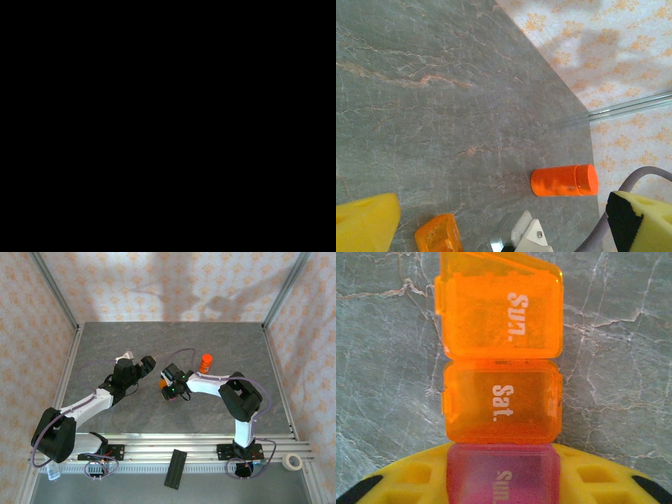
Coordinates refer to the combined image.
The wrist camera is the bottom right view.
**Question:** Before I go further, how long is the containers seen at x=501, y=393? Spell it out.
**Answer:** Four centimetres

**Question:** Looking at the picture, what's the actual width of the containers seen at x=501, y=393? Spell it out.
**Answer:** Three centimetres

